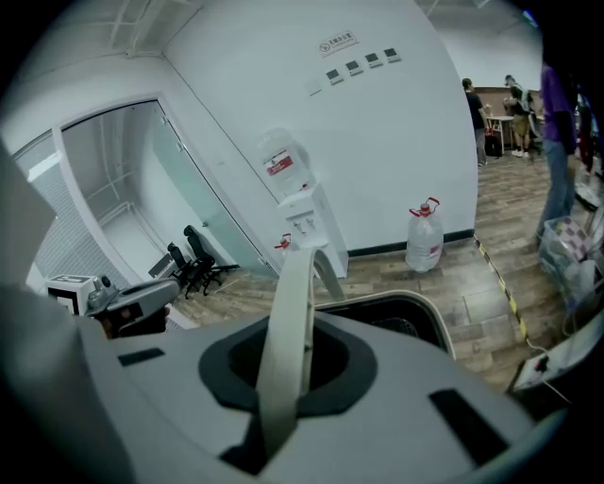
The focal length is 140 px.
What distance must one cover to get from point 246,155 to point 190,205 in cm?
113.6

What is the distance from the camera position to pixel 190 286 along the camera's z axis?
8.787 feet

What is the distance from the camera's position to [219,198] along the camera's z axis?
1.116 m

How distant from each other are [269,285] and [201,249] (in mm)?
1637

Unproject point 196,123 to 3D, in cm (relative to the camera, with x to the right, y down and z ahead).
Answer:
(-91.3, -105.6, 89.1)

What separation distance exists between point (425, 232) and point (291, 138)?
103.6 centimetres

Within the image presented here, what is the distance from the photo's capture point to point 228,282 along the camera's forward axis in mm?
2205

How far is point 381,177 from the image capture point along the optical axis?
2.775ft

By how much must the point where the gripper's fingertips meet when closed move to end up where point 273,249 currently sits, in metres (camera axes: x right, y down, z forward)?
(-0.270, 0.028, 1.406)

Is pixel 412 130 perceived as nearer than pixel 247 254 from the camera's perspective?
Yes

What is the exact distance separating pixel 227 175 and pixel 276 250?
0.889 meters

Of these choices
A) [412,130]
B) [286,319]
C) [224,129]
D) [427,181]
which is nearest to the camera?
[286,319]

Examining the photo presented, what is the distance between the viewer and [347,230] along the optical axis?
1.222m

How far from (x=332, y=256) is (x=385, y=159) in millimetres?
800

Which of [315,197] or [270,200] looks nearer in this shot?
[315,197]

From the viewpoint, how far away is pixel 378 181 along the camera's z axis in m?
0.875

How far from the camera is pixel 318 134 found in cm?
81.4

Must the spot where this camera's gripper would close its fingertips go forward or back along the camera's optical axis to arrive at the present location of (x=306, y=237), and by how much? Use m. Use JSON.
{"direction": "forward", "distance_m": 1.007}

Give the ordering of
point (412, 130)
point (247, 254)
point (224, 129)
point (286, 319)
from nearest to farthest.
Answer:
point (286, 319) → point (412, 130) → point (224, 129) → point (247, 254)

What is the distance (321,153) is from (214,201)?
1000 millimetres

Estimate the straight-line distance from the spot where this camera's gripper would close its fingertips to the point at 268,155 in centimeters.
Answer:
92.4

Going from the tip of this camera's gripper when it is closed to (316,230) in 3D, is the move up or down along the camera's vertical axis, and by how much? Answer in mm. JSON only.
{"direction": "up", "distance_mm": 136}

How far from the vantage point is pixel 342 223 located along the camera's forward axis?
3.939 feet

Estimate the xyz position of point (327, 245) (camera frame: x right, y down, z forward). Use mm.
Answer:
(210, 28, 1062)

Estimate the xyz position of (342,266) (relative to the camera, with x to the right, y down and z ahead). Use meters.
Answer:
(0.365, 0.208, 1.174)

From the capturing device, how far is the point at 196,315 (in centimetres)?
190.0

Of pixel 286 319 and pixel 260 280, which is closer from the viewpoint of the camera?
pixel 286 319
